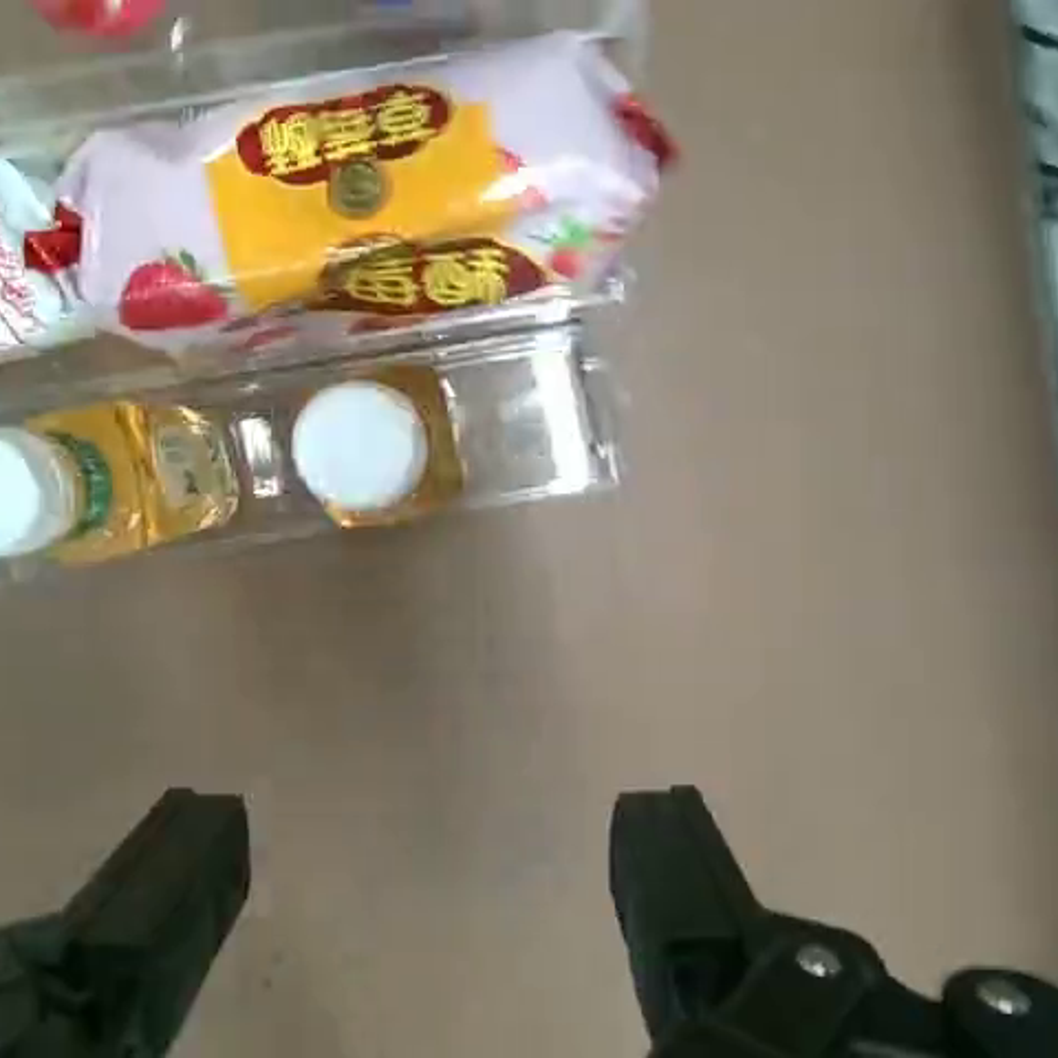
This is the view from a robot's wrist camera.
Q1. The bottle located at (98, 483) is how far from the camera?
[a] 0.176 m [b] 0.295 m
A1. b

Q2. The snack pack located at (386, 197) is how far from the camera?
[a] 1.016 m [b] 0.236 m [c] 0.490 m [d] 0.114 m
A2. b

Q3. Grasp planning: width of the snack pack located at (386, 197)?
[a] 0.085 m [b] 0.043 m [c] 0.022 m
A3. a

